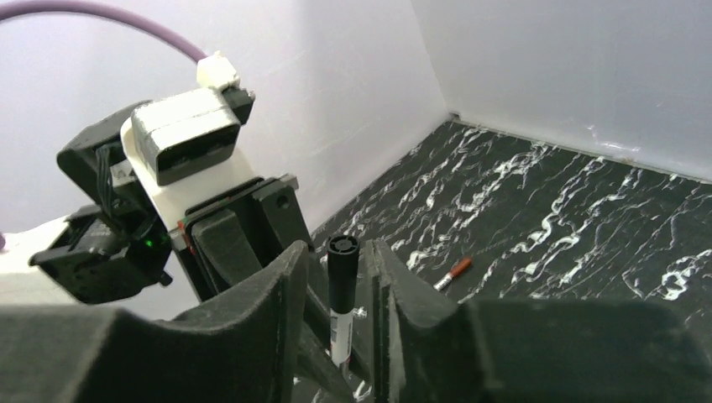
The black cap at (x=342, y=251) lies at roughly 5 inches from the camera.
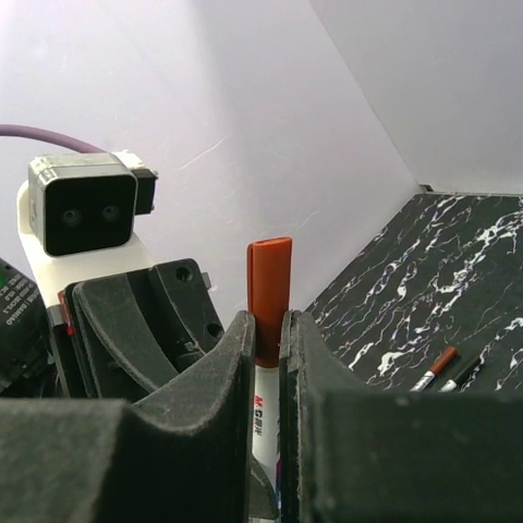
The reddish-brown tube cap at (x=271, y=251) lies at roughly 5 inches from the camera.
